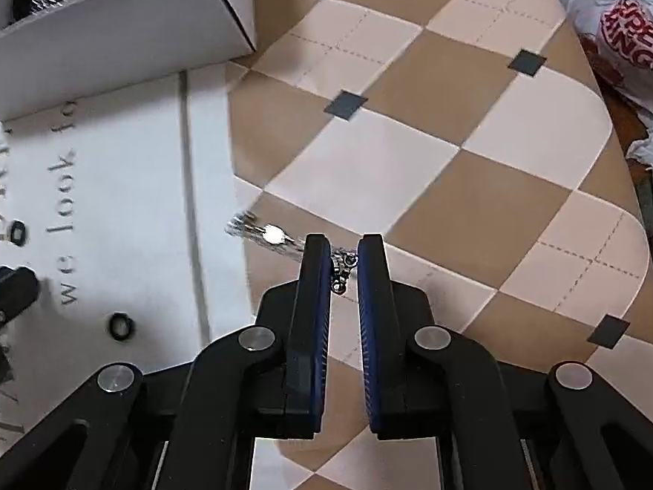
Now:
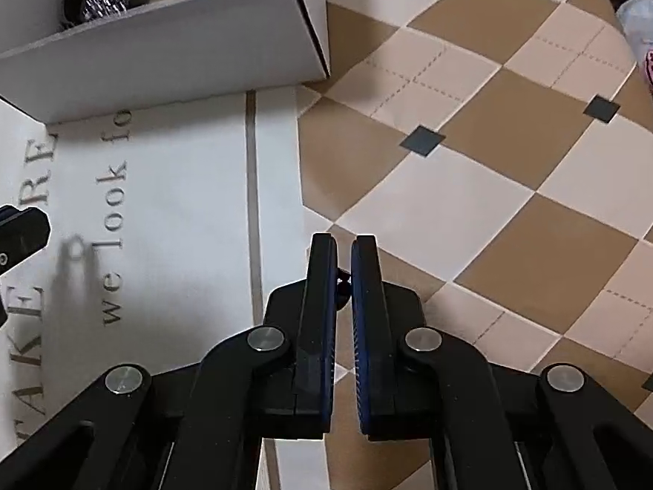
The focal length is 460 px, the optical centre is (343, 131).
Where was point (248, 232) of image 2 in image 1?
[185, 205]
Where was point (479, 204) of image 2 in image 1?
[403, 163]
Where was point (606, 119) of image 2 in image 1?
[532, 72]
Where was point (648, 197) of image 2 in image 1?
[582, 149]
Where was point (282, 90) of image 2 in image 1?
[212, 68]
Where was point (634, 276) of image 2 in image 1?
[569, 227]
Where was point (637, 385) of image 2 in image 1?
[582, 339]
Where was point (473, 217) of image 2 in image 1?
[397, 175]
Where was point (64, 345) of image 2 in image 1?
[29, 330]
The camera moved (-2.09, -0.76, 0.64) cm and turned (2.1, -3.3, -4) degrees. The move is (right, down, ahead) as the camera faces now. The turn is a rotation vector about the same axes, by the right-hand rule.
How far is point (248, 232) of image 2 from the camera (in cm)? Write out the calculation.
In image 1: (185, 205)
Lens distortion: too large to triangulate
Estimated depth ≈ 18.9 cm
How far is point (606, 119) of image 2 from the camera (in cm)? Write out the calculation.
In image 1: (532, 72)
Lens distortion: too large to triangulate
Estimated depth ≈ 18.1 cm
